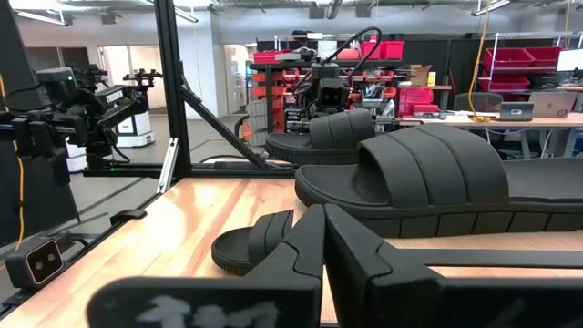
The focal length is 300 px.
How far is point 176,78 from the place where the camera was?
2.267 feet

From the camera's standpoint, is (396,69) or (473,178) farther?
(396,69)

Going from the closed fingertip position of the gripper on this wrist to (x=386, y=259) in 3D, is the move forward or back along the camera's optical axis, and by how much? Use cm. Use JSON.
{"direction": "back", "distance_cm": 4.6}

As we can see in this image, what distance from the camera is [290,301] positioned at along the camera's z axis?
34mm

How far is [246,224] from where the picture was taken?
522mm

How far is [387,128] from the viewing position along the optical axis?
87.71 inches

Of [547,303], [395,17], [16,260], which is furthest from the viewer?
[395,17]

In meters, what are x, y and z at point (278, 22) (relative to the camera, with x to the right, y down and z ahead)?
(-0.247, -2.281, 4.701)

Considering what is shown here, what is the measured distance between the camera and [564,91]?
2.138 metres

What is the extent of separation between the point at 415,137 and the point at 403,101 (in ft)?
7.337

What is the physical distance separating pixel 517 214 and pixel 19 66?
2577 mm

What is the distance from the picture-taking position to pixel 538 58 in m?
3.440

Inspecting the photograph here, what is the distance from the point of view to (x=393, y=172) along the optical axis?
19.3 centimetres

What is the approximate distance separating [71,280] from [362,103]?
2.023 m

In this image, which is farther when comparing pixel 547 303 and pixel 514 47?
pixel 514 47

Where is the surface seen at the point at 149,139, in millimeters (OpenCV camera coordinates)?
(-2012, -342, 4093)

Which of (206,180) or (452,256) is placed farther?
(206,180)

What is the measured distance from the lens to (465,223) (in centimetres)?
19.1

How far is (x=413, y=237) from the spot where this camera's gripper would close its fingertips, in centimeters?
11.4

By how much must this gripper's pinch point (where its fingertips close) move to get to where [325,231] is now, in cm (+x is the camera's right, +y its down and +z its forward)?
(-0.1, 0.1, -2.4)

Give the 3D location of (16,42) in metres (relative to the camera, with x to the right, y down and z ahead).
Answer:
(-1.726, -0.760, 1.815)

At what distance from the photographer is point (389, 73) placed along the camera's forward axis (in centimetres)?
210.0

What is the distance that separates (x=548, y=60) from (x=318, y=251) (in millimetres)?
4640

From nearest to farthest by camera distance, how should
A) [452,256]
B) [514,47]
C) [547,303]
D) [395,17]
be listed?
[547,303] < [452,256] < [514,47] < [395,17]

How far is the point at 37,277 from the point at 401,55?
217.7 centimetres

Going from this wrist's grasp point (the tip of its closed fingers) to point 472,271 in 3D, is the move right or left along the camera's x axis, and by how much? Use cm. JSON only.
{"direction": "right", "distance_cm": 8.5}

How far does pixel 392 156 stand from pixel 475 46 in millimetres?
4068
